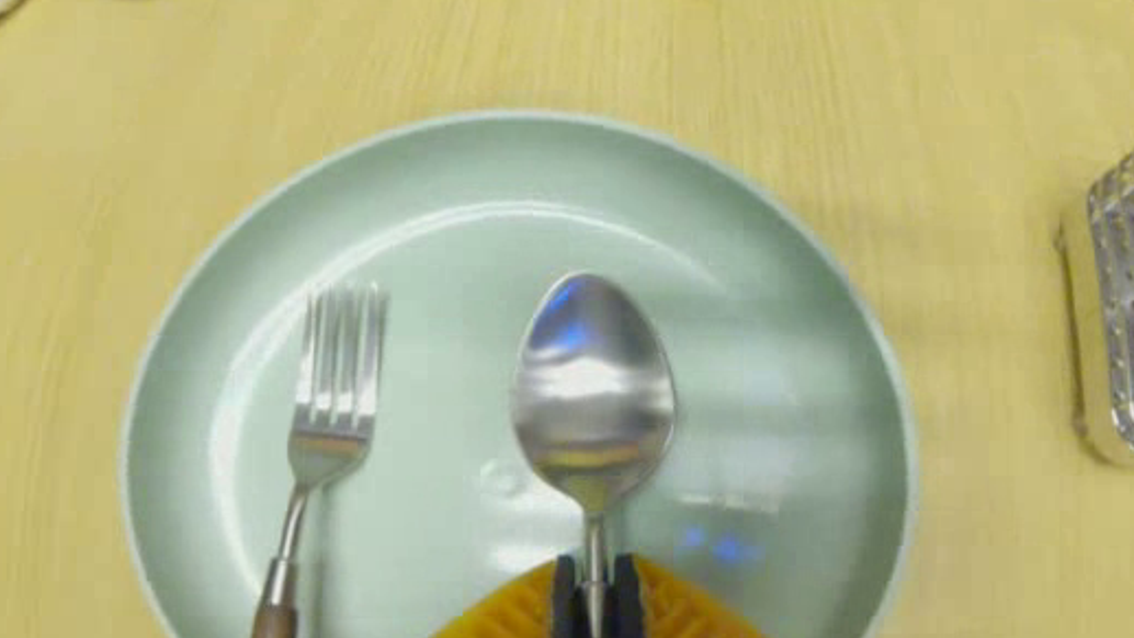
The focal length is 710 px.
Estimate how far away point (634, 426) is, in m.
0.162
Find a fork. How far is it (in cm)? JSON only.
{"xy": [314, 459], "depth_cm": 16.6}
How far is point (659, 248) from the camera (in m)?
0.194
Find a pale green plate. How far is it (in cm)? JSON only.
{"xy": [777, 272], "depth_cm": 18.2}
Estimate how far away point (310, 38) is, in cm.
25.4
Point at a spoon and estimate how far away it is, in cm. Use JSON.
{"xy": [591, 402], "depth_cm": 16.3}
